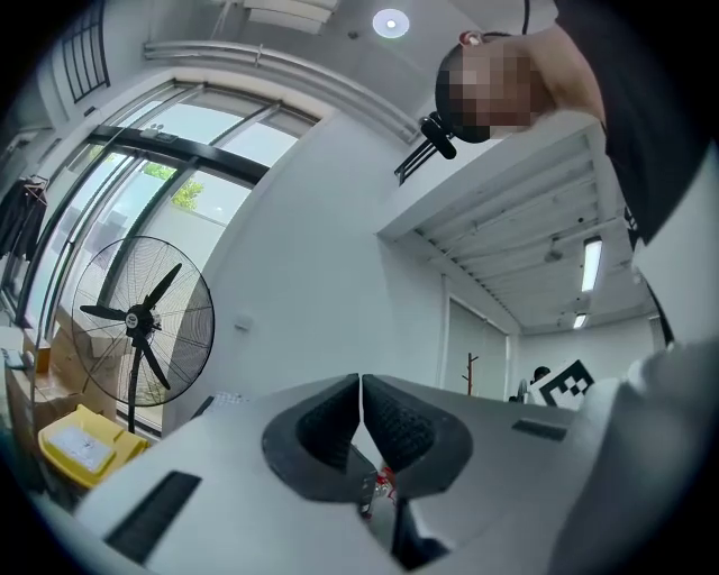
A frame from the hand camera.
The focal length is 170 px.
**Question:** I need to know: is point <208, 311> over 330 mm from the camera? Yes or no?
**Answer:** Yes.

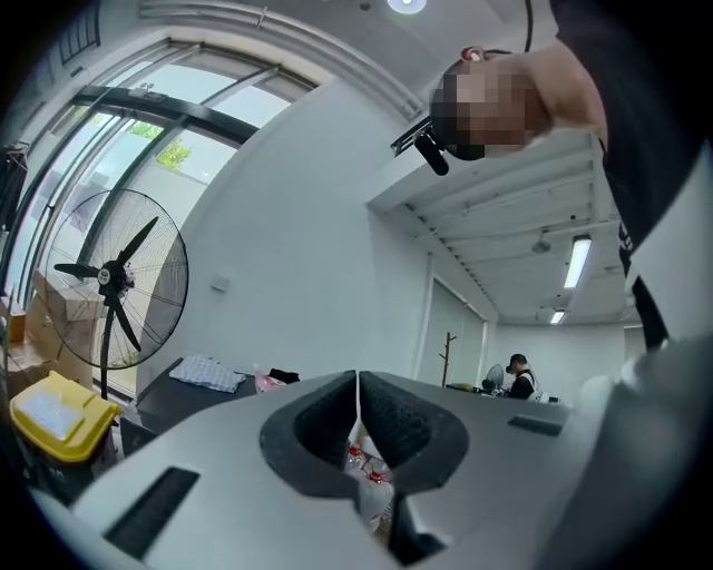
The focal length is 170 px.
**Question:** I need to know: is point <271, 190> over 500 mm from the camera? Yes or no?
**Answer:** Yes.

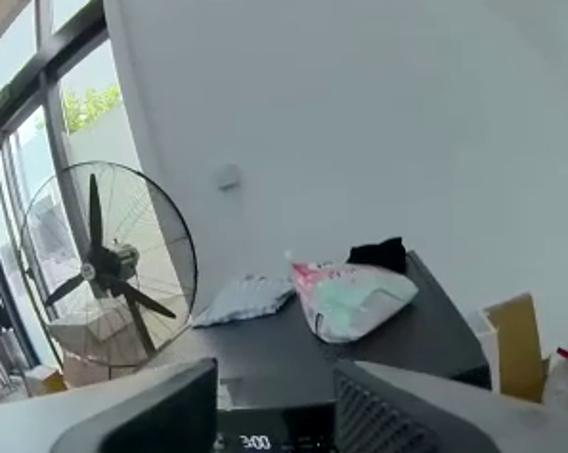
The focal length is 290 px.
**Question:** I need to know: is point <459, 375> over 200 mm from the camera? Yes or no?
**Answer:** Yes.

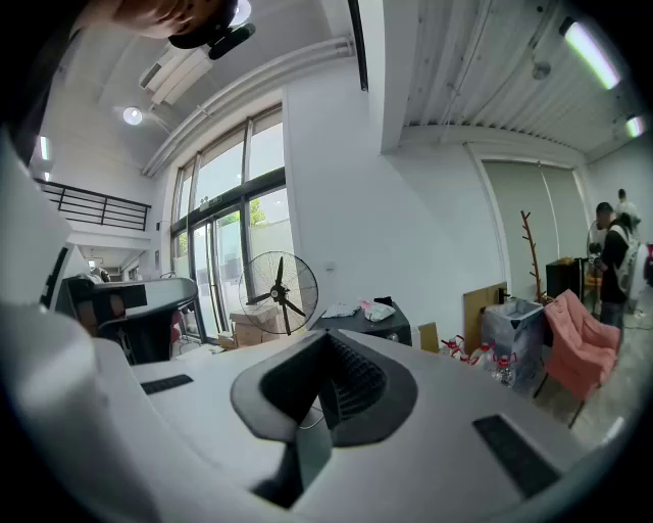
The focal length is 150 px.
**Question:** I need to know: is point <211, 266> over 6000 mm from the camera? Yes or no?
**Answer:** No.

